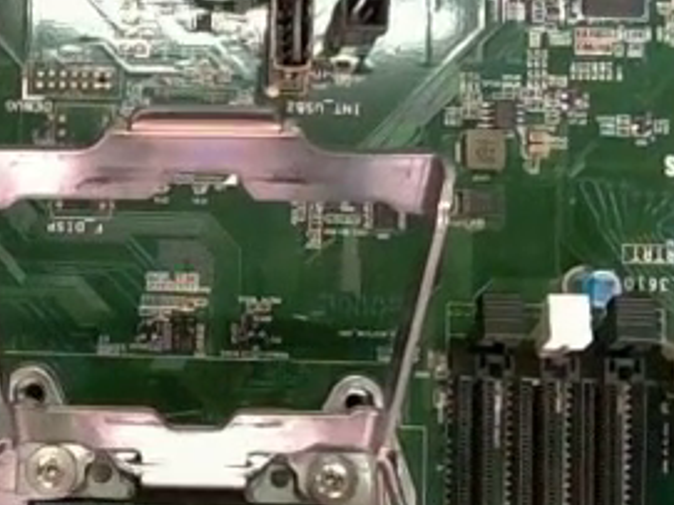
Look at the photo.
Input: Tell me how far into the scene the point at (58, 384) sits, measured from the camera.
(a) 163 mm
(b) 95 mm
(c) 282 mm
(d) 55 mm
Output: (a)
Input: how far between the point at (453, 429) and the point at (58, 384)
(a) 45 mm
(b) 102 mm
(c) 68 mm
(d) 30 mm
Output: (c)
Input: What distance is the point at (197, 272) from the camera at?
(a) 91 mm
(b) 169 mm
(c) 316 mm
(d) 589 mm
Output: (b)
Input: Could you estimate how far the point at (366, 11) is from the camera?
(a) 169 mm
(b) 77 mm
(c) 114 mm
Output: (a)
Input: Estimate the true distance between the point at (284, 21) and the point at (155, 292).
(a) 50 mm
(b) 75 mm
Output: (a)
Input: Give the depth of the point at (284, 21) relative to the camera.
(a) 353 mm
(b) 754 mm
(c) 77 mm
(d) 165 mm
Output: (d)
